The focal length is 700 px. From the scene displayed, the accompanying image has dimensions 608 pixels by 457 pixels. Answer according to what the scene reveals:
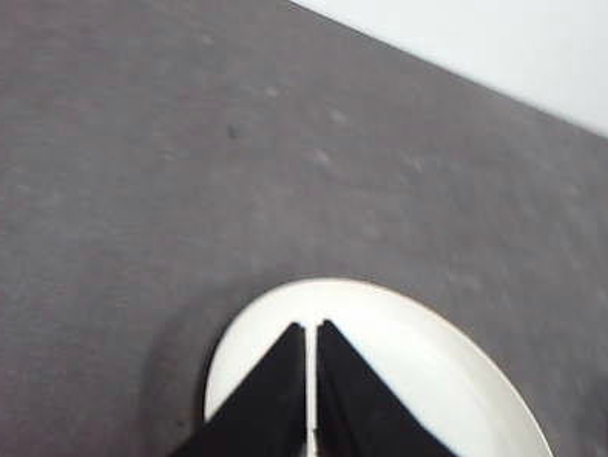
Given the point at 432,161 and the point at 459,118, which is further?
the point at 459,118

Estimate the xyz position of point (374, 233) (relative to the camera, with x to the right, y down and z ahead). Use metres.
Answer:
(0.051, 0.004, 0.513)

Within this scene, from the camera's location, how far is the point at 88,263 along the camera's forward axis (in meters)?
0.383

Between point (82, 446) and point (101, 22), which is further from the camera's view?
point (101, 22)

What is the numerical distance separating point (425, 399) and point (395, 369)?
2.3 cm

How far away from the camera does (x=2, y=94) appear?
44.3 cm

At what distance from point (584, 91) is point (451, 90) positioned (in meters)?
0.180

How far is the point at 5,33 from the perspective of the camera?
1.594 feet

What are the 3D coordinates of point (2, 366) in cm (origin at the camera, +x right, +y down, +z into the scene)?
(-13.5, 6.2, 32.4)

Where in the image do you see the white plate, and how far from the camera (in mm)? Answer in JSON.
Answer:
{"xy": [456, 406], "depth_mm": 417}

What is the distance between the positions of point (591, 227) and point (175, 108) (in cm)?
41.1

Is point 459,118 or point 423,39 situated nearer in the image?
point 459,118

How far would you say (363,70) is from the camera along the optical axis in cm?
69.2

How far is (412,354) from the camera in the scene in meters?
0.430

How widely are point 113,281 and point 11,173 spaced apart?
9.1cm

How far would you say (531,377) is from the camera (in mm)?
479

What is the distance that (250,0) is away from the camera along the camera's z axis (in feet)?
2.268

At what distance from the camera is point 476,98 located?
76.6cm
